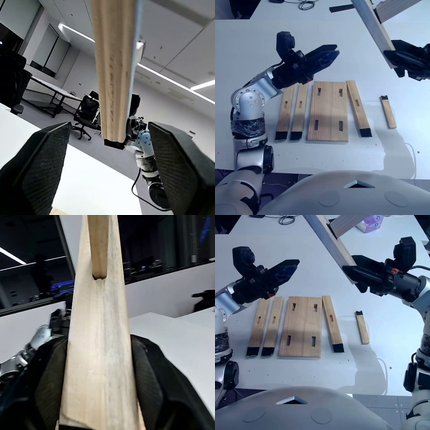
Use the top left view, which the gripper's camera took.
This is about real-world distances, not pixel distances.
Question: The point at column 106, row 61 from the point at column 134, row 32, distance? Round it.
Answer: 0.03 meters

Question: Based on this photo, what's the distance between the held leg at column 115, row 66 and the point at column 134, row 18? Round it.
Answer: 0.04 meters

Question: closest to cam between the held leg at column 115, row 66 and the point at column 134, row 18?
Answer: The point at column 134, row 18

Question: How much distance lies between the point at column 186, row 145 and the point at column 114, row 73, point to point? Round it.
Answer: 0.10 meters

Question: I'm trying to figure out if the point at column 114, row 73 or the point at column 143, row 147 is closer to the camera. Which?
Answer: The point at column 114, row 73

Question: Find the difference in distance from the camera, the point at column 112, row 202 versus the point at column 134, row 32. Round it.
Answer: 0.31 meters

